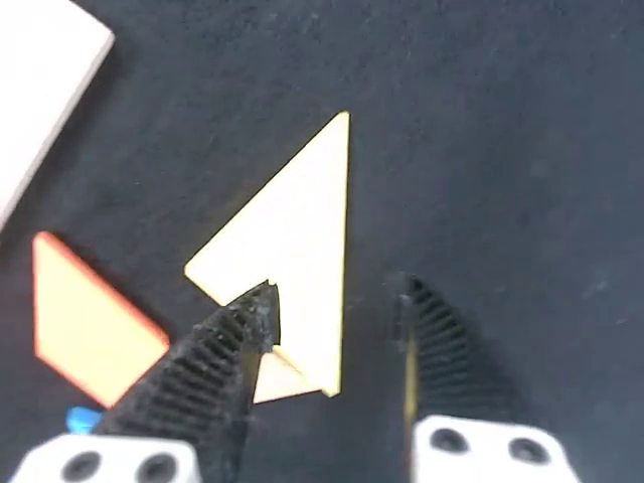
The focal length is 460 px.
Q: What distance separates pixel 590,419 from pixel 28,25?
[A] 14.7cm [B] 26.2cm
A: [B]
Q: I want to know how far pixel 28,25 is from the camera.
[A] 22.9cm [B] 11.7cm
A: [B]
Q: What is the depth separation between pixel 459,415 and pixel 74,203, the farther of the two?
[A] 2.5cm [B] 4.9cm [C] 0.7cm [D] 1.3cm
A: [B]
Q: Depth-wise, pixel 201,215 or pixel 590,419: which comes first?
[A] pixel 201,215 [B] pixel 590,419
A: [A]
